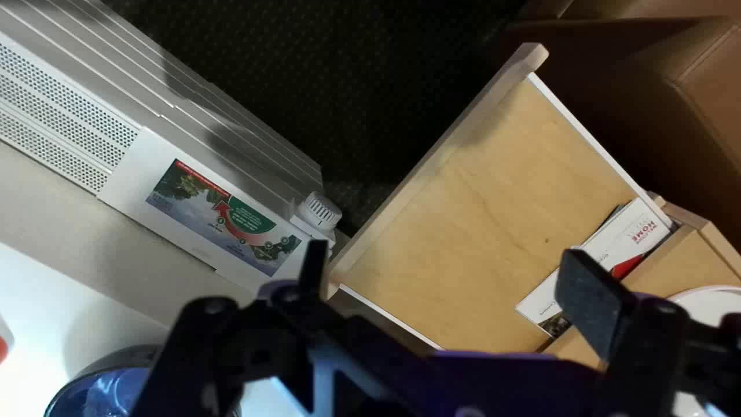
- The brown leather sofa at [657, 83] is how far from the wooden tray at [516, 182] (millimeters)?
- 230 millimetres.
